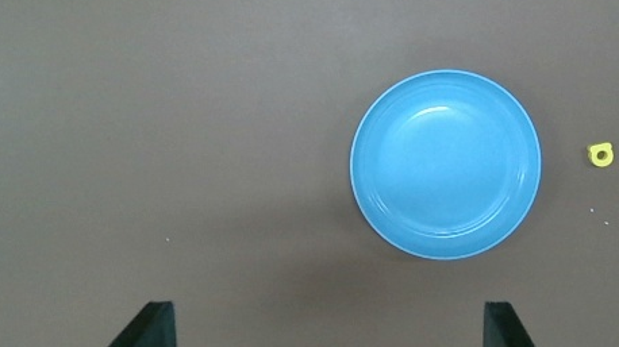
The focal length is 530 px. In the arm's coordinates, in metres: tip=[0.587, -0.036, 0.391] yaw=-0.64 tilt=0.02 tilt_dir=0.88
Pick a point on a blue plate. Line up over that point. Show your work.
Blue plate: at (445, 153)
Going straight down, the gripper lands at: (354, 151)
Gap right in the image ≈ 0.096 m
Gap up in the image ≈ -0.007 m
Image right, in the arm's axes = (cos(yaw), sin(yaw)) = (cos(-0.64), sin(-0.64)) = (0.802, -0.597)
Image up, in the arm's axes = (-sin(yaw), cos(yaw)) = (0.597, 0.802)
Move = gap right × image right + gap up × image up = 0.096 × (0.802, -0.597) + (-0.007) × (0.597, 0.802) = (0.073, -0.063) m
Target = tip + move = (0.587, -0.036) + (0.073, -0.063) = (0.660, -0.099) m
Length of the move = √(0.073² + (-0.063)²) = 0.096 m
Lined up before the move (within 0.02 m)? 0.096 ≥ 0.02, so no
